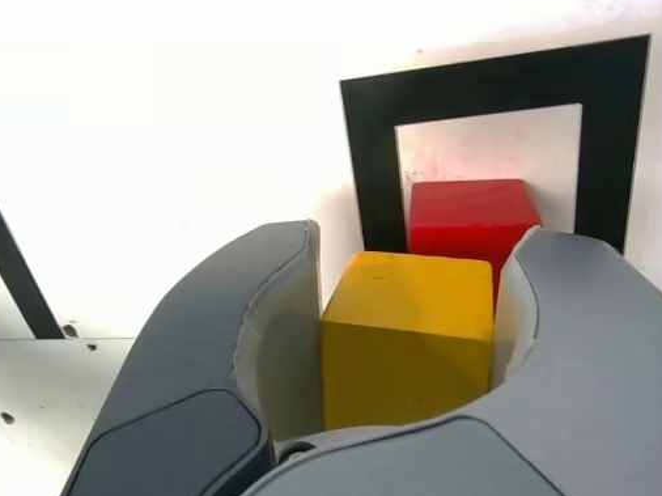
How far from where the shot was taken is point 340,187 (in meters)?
0.201

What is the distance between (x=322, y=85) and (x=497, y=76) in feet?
0.195

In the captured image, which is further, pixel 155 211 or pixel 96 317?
pixel 96 317

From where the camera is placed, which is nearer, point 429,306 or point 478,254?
point 429,306

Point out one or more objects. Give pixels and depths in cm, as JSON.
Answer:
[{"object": "red cube", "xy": [474, 224], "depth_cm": 15.6}, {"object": "yellow cube", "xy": [406, 335], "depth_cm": 11.8}]

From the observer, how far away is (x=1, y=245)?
24.6cm

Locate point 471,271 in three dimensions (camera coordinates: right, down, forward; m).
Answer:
(0.038, 0.006, 0.138)

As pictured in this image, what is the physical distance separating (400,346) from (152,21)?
0.482 feet

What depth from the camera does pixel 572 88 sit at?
17.0cm

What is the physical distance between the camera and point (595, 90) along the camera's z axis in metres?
0.170

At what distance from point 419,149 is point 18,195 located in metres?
0.181

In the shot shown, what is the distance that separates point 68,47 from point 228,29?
0.214 feet

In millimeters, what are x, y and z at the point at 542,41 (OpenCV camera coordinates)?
(67, -65, 166)

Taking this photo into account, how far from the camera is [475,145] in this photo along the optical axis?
0.605 ft

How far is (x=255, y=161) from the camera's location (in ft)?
0.663

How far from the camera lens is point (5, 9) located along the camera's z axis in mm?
192

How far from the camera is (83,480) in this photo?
0.205ft

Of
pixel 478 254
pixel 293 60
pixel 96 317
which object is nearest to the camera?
pixel 478 254
